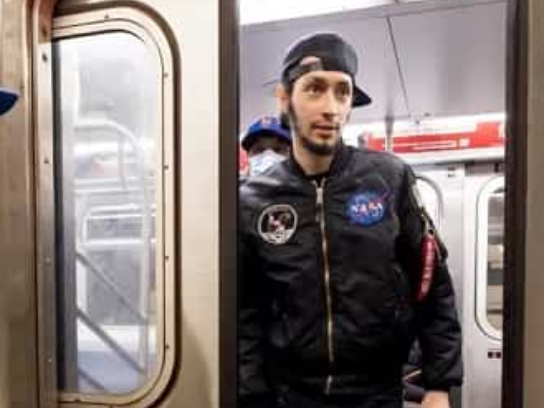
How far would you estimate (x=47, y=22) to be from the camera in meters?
1.79

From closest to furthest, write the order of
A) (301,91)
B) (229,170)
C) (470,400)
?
(229,170)
(301,91)
(470,400)

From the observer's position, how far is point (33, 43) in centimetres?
175

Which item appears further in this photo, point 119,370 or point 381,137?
point 381,137

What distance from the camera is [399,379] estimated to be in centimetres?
184

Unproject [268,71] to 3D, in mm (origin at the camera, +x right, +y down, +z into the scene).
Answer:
(-18, -798, 3923)

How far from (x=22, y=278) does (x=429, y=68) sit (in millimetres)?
2766

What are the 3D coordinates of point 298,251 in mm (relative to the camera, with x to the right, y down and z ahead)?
(81, 149, 1863)

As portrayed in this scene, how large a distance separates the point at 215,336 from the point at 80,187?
0.58 meters

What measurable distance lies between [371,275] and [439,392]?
15.6 inches

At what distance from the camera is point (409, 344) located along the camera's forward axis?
1855mm

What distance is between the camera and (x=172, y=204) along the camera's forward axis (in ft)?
5.42

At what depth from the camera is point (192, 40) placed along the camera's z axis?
1.69 m

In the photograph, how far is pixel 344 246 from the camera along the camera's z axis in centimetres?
184

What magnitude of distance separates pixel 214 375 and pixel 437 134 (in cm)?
317

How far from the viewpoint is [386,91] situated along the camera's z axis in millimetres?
4145

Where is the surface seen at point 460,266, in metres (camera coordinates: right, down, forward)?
(1.30, 0.44, 4.20)

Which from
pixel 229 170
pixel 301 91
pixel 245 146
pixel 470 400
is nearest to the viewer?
pixel 229 170

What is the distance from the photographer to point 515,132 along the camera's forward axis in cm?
140

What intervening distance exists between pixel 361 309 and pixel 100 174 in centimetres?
84

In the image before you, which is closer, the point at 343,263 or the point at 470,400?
the point at 343,263

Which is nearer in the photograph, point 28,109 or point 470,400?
point 28,109

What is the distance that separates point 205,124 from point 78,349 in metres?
0.73
